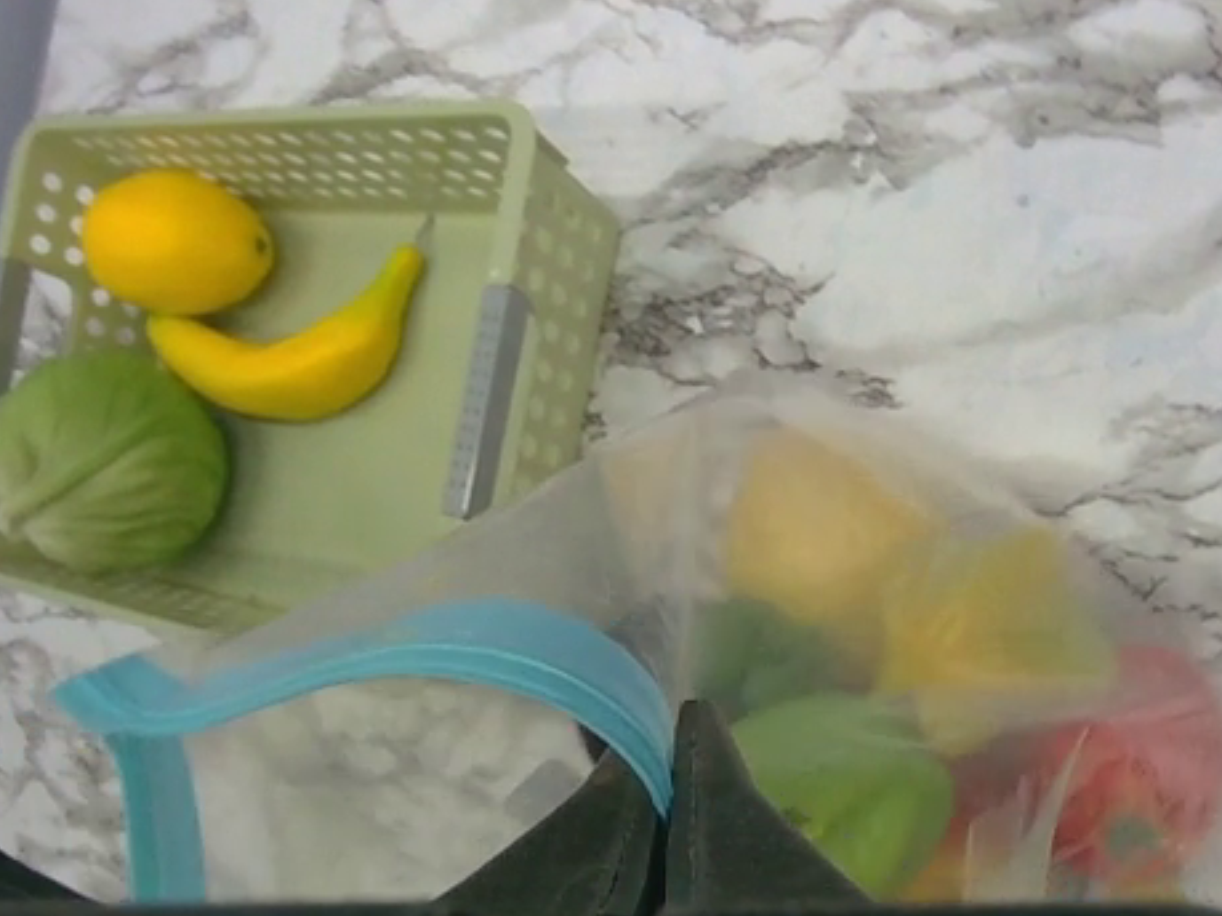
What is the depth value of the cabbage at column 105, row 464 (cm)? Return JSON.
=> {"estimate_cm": 44.6}
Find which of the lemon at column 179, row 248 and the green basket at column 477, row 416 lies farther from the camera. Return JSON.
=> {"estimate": "lemon"}
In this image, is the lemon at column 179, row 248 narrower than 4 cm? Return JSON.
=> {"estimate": false}
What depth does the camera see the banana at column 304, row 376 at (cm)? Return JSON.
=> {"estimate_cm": 45.4}
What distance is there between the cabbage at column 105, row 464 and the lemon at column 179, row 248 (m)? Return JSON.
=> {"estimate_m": 0.103}
